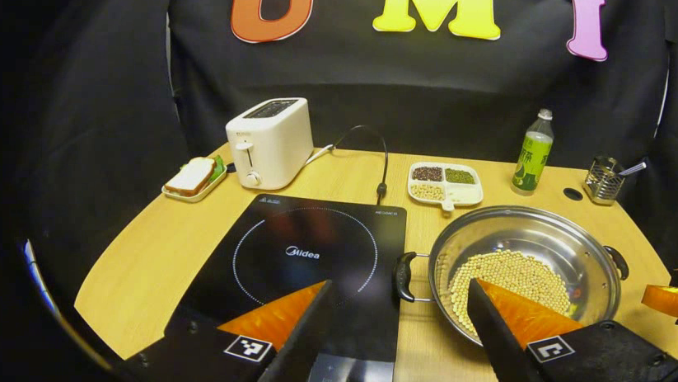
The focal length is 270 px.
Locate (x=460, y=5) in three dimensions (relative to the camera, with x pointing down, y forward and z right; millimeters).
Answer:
(-521, 442, 259)

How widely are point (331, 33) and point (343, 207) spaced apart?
50.7 cm

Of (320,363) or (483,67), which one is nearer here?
(320,363)

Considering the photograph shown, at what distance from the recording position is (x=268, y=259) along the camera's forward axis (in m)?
0.324

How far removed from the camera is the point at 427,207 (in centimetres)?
45.5

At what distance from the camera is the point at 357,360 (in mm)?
199

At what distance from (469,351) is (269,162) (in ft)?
1.540

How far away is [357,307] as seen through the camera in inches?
10.01

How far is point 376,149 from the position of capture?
716 millimetres

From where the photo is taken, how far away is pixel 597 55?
14.56 inches

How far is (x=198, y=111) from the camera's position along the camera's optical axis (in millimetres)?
783

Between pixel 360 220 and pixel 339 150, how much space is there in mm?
353

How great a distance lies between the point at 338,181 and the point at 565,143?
68.5 cm

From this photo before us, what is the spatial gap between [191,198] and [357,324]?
442 millimetres

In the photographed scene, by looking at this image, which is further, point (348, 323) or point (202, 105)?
point (202, 105)

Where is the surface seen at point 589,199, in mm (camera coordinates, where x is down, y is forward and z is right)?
(35, 402, 566)

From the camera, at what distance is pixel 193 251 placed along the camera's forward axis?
39.3cm

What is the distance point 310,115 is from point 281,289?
0.565m

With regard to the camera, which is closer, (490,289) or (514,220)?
(490,289)

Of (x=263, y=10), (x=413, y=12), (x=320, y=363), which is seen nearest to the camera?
(x=320, y=363)

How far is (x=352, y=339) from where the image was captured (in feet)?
0.723

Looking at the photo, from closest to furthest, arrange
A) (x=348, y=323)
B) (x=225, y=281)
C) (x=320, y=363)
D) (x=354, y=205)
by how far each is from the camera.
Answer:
(x=320, y=363)
(x=348, y=323)
(x=225, y=281)
(x=354, y=205)

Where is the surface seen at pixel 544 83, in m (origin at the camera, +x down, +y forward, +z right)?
(-0.333, 0.493, 0.535)
